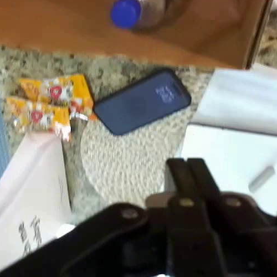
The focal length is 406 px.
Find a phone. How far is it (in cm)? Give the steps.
Location: (141, 102)
Edges: (130, 82), (152, 122)
Size in pixels = √((152 - 130)² + (122 - 82)²) = 46 px
Actual size ≈ 7.5 cm
Depth = focal length × actual size / size in pixels = 406 × 7.5 / 46 = 66.2 cm
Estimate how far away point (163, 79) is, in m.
0.593
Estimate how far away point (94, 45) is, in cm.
44.8
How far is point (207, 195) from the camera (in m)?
0.140
